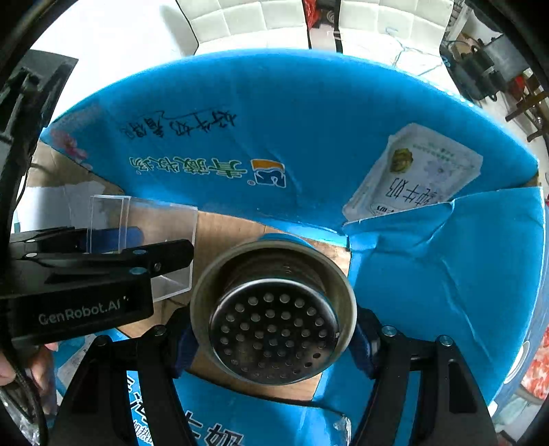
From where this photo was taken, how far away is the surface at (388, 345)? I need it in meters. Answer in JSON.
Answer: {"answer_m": 0.063}
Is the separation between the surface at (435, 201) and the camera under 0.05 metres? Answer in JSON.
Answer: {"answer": false}
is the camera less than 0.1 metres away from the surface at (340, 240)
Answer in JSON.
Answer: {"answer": false}
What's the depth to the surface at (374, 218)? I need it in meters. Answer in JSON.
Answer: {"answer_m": 0.103}
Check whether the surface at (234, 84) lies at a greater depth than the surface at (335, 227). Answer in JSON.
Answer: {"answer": false}
